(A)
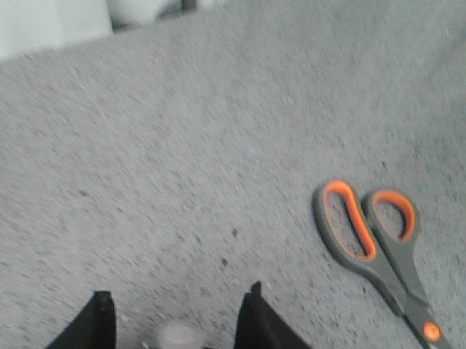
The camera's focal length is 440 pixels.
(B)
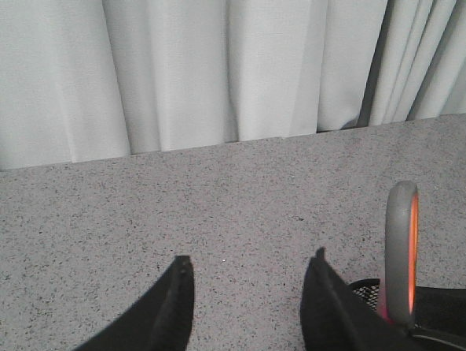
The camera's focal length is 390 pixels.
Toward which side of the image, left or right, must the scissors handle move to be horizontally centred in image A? left
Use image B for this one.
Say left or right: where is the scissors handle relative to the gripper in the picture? right
